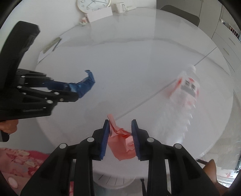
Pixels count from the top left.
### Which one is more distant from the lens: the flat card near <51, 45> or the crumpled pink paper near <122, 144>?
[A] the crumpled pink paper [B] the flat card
[B]

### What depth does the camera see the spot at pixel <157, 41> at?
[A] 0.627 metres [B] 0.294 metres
[B]

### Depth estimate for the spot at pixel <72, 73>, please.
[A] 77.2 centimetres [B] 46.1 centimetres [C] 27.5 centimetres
[C]

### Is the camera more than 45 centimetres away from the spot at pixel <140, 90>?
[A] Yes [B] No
[B]

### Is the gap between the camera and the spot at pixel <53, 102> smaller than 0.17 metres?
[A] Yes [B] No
[A]

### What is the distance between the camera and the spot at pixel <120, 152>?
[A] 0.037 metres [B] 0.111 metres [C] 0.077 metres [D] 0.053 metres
[B]

